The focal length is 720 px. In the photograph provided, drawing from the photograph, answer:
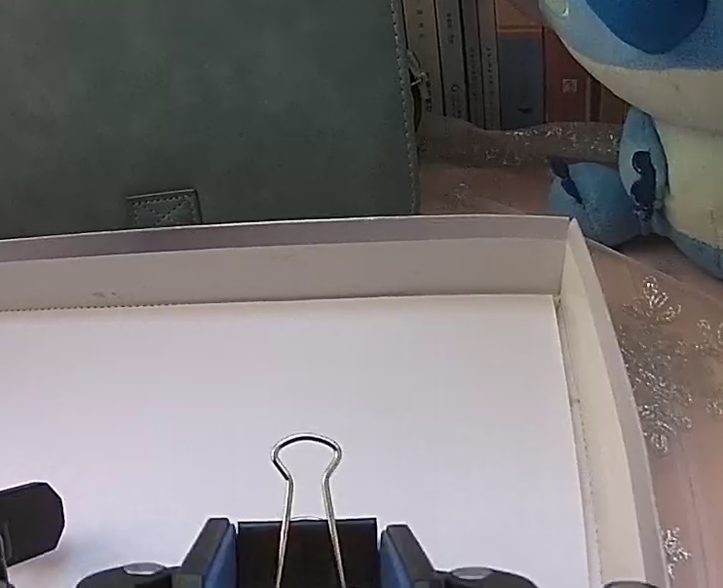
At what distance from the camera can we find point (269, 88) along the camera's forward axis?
275 mm

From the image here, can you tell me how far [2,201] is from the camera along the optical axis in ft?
0.984

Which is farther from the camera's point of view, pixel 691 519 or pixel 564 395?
pixel 564 395

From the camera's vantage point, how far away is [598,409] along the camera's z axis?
0.192 meters

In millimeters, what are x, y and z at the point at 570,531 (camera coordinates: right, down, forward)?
(57, 62, 181)

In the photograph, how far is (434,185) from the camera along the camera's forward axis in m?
0.324

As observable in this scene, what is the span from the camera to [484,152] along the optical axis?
13.20 inches

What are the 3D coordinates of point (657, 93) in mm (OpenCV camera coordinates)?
(99, -68, 222)

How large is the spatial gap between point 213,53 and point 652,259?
18.9cm

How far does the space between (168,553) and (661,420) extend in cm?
15.3

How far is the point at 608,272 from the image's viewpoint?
270 millimetres

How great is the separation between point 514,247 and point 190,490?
13.6 centimetres

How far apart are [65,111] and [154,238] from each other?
0.075m

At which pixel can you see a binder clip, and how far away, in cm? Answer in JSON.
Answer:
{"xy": [307, 561], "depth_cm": 14.3}

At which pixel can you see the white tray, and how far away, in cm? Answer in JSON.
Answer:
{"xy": [217, 405], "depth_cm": 23.1}

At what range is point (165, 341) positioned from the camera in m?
0.259

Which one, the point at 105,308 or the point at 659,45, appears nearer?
the point at 659,45

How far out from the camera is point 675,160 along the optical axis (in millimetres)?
246
